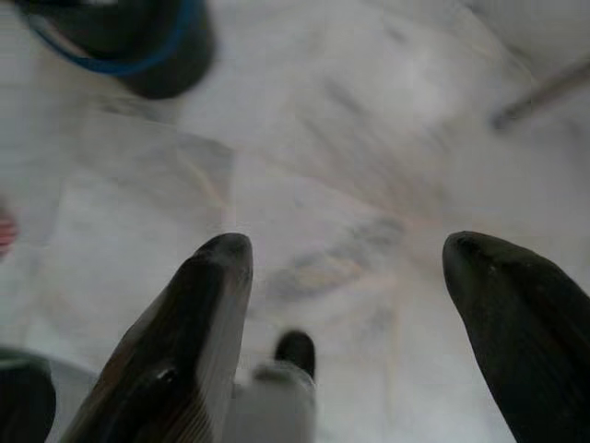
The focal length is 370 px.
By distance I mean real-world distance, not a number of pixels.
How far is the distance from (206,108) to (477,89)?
1.847ft

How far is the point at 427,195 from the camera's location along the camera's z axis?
2.223ft

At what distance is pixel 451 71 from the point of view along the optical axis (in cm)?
77.5

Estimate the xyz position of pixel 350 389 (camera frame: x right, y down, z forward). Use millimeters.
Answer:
(96, 290, 629)

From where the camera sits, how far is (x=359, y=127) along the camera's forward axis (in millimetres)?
707

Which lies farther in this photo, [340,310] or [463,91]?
[463,91]

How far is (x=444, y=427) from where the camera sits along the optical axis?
0.612 meters

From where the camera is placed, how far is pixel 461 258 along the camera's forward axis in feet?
0.293

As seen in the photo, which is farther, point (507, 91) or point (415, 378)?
point (507, 91)

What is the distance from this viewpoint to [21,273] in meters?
0.720

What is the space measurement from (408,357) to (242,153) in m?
0.470

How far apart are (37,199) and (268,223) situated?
51.5 centimetres

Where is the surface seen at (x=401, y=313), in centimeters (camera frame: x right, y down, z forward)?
(18.5, 16.6, 64.3)

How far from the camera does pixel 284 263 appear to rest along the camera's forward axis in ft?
2.192

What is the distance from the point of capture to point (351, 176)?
2.253 feet

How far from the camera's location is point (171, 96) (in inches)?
30.96

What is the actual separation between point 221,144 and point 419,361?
0.532 metres

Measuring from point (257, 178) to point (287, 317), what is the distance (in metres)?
0.256

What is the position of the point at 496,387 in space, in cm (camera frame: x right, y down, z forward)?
(4.2, 3.5, 7.6)

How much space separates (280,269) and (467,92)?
1.716 feet
